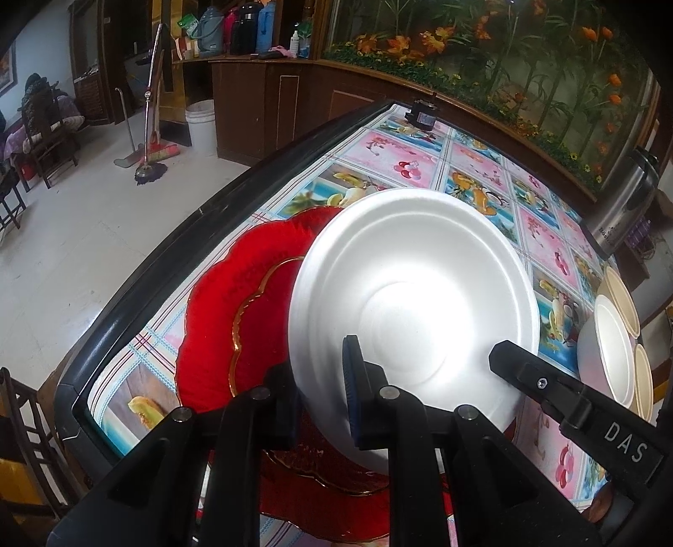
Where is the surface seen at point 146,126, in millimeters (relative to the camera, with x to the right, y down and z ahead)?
(-1238, -1048, 1273)

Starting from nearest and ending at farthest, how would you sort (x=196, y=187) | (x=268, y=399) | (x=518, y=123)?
(x=268, y=399)
(x=518, y=123)
(x=196, y=187)

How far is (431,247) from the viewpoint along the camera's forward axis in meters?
0.135

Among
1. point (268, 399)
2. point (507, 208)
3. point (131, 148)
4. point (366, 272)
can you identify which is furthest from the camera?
point (131, 148)

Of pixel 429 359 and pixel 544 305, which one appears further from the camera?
pixel 544 305

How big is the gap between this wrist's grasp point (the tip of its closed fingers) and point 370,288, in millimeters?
39

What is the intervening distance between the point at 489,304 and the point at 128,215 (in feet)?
5.563

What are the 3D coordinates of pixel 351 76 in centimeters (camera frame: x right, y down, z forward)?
(14.3, -100.3, 102.1)

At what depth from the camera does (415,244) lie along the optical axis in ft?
0.439

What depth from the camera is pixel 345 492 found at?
0.102 meters

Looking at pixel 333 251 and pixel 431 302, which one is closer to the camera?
pixel 333 251

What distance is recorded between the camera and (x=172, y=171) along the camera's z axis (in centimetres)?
146.8

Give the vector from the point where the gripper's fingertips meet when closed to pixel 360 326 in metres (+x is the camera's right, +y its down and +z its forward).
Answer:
(0.020, -0.007, 0.007)

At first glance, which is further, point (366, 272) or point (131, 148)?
point (131, 148)

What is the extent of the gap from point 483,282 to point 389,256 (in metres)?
0.060

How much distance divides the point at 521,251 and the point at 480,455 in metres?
0.324

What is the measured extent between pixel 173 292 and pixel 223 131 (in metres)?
1.649

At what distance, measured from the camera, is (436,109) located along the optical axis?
1.386ft

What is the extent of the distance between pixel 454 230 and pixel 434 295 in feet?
0.133

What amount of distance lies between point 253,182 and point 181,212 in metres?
1.240

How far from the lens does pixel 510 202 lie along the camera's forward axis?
342mm

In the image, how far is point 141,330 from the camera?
152 mm

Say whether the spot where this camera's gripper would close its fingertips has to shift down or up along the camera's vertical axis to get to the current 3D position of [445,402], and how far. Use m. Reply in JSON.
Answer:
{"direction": "down", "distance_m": 0.037}

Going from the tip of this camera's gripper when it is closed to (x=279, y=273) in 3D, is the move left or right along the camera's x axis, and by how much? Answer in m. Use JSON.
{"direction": "left", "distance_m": 0.028}

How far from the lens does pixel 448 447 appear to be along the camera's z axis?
0.060 meters

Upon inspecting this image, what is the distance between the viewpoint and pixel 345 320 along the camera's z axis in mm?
128

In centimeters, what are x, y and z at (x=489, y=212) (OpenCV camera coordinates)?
(23.6, -9.0, 30.6)
